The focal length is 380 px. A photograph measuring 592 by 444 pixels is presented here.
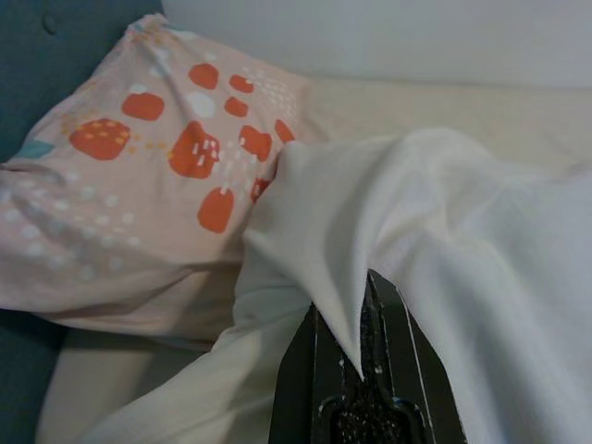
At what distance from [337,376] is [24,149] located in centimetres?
44.1

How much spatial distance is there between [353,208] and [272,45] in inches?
34.58

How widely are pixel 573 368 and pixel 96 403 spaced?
0.487m

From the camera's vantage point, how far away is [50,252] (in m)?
0.353

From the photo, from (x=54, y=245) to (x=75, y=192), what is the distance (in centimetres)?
5.5

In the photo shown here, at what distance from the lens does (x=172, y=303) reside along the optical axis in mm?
415

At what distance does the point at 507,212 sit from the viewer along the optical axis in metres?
0.139

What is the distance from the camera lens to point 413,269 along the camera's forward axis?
0.361ft

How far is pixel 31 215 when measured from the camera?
1.145 ft

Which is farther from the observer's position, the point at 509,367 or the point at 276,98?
the point at 276,98

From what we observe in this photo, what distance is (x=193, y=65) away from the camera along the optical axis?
1.929 ft

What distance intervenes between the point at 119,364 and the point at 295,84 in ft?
1.916

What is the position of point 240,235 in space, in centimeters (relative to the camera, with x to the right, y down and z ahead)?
(-7.1, 1.6, 44.6)

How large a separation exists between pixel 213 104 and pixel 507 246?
0.493 m

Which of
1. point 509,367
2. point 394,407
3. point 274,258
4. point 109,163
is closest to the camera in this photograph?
point 394,407

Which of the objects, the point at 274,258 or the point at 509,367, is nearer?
the point at 509,367

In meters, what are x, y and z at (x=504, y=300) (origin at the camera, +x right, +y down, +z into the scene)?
(0.056, 0.021, 0.101)

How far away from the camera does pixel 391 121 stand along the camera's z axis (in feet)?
2.661

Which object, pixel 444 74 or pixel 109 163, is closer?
pixel 109 163

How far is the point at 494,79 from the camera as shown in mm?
956

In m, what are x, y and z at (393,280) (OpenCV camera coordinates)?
(0.027, 0.017, 0.109)

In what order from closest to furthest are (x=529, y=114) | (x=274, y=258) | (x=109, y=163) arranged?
(x=274, y=258) → (x=109, y=163) → (x=529, y=114)

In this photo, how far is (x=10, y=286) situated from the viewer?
1.133ft
